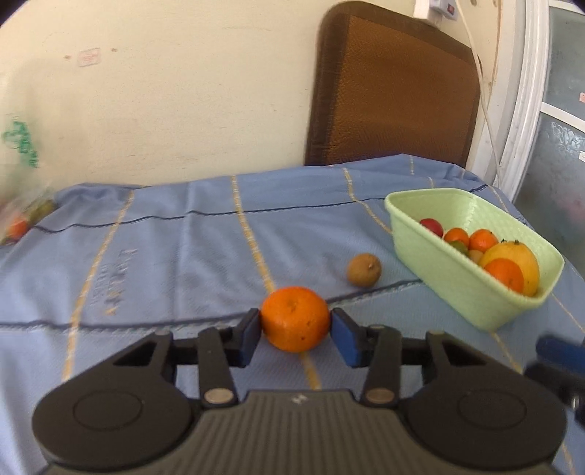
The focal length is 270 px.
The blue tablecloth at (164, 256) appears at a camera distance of 9 inches.
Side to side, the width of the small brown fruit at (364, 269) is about 1 inch.
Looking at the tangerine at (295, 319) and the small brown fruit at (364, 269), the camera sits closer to the tangerine.
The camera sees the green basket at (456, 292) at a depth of 7 inches.
